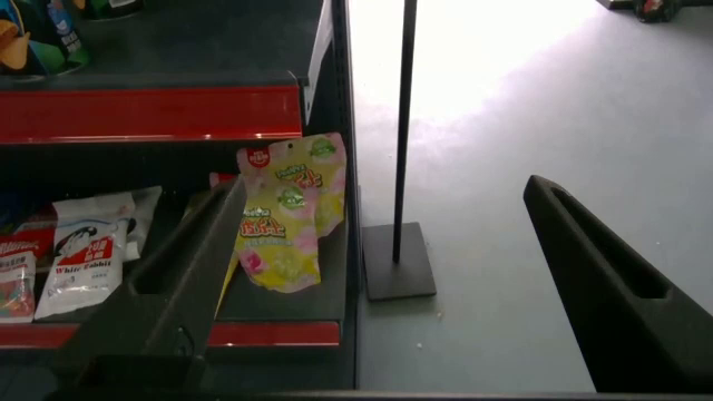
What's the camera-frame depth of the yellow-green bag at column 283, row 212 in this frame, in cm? around 53.4 centimetres
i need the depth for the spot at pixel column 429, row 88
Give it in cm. around 189.2 centimetres
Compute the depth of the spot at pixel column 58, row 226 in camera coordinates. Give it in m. around 0.682 metres
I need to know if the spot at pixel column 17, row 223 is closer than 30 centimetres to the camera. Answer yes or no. no
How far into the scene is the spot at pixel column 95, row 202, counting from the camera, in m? around 0.709 metres
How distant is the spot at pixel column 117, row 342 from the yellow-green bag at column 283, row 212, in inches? around 18.6 inches
